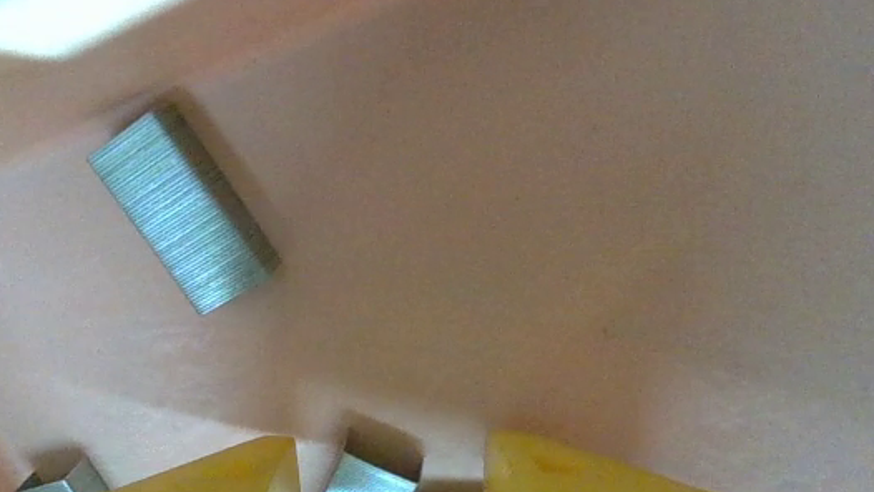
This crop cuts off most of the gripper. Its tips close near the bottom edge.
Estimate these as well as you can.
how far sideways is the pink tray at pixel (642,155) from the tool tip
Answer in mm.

31 to the right

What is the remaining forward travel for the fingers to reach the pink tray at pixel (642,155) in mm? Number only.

8

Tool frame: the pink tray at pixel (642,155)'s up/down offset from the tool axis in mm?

44 up

